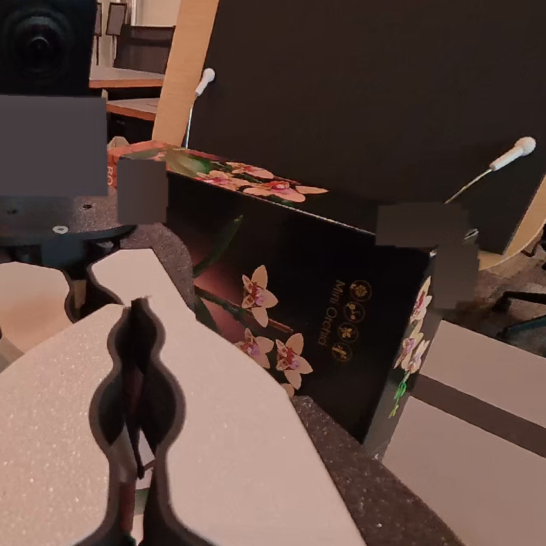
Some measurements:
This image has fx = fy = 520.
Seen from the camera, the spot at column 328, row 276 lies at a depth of 31.9 centimetres.
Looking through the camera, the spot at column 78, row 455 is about 7.4 centimetres away.
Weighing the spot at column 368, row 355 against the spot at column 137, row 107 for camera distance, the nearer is the spot at column 368, row 355.
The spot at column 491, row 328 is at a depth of 239.6 centimetres.
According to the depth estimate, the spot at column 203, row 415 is 8.7 centimetres from the camera.
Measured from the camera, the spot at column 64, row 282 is 16.7 centimetres away.
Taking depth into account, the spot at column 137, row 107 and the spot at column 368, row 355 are 224.2 centimetres apart.
